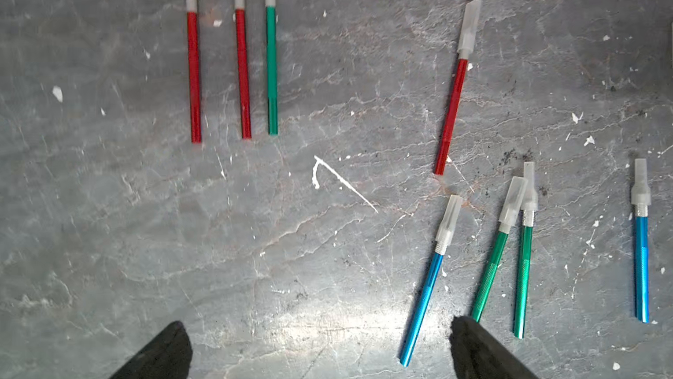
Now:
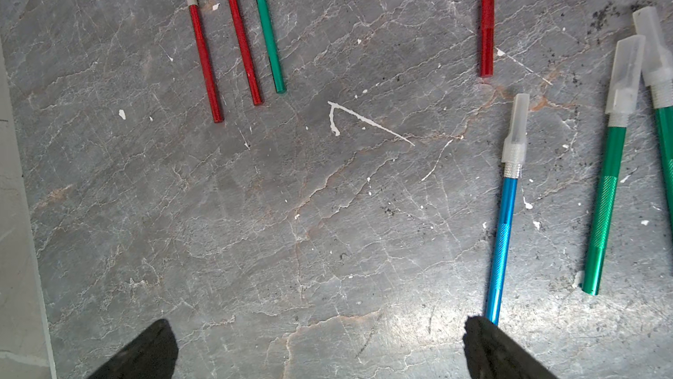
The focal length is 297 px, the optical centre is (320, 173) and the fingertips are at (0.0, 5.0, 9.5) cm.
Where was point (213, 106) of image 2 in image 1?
[194, 124]
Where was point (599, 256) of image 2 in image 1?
[478, 315]
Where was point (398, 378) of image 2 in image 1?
out of view
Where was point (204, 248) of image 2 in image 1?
[146, 271]
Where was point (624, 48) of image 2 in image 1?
[516, 183]
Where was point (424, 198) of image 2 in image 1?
[376, 256]
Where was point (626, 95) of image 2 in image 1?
[513, 214]
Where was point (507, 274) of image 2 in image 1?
[423, 323]
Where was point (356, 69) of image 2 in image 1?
[345, 136]
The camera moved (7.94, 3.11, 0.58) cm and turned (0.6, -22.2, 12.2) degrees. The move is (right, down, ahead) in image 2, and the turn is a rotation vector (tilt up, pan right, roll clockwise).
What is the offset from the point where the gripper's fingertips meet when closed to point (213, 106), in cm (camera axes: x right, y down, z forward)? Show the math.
In image 1: (194, 124)
Lens distortion: small
Corrected for the turn = (194, 124) rotated by (-0.6, 22.2, -12.2) degrees = (309, 145)
Shift in x = 309 - 213 = 96 px
Pixels from centre = 309 - 320 = -11 px
Depth = (focal length * move right - pixels from centre * move ahead) / shift = (297 * 7.94 - (-11) * 0.58) / 96 = (2358.18 - (-6.38)) / 96 = 2364.56 / 96 = 24.6 cm
Right of the camera ~ -8.9 cm
Down from the camera ~ -5.2 cm
From the fingertips = (right, down, depth) - fingertips = (-8.9, -5.2, 24.6) - (0.0, 5.0, 9.5) = (-8.9, -10.2, 15.1) cm
Is that point where the fingertips would close? no
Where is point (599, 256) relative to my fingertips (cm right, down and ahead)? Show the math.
In image 1: (478, 315)
Lens distortion: small
Corrected for the turn = (478, 315) rotated by (-0.6, 22.2, -12.2) degrees = (723, 311)
Shift in x = 723 - 599 = 124 px
Pixels from centre = 723 - 320 = 403 px
Depth = (focal length * move right - pixels from centre * move ahead) / shift = (297 * 7.94 - 403 * 0.58) / 124 = (2358.18 - 233.74) / 124 = 2124.44 / 124 = 17.1 cm
Right of the camera ~ 16.1 cm
Down from the camera ~ 4.5 cm
From the fingertips = (right, down, depth) - fingertips = (16.1, 4.5, 17.1) - (0.0, 5.0, 9.5) = (16.1, -0.5, 7.6) cm
Is that point where the fingertips would close? no
